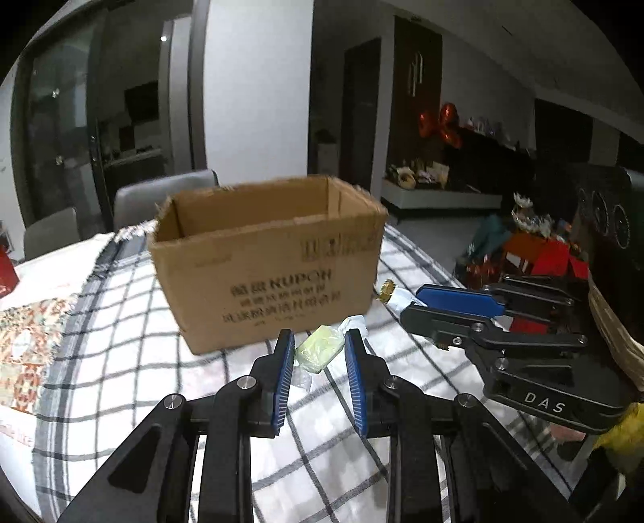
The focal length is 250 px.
[request] Am I right that the open cardboard box @ (266, 258) is closer to the camera than the checked tablecloth @ (120, 342), or not?
[a] No [b] Yes
[reply] [b]
[request] Guess how far the pale green wrapped candy @ (319, 349) is from the lens.
[a] 0.12 m [b] 0.07 m
[reply] [a]
[request] Next: depth of the spot at (368, 101) minus depth of the spot at (442, 391).
[a] 2.13 m [b] 4.20 m
[reply] [a]
[request] Tell me the distance between the camera and the spot at (168, 171).
[a] 1.32 m [b] 1.96 m
[reply] [a]
[request] Of the spot at (225, 100) and the spot at (451, 188), which one is farther from the camera?
[a] the spot at (451, 188) [b] the spot at (225, 100)
[reply] [a]
[request] In this picture, how far from the camera is the spot at (340, 79)?
[a] 2.68 m [b] 5.07 m
[reply] [a]
[request] Any idea how far the pale green wrapped candy @ (319, 349) is from the open cardboard box @ (266, 258)?
[a] 0.12 m [b] 0.06 m
[reply] [a]
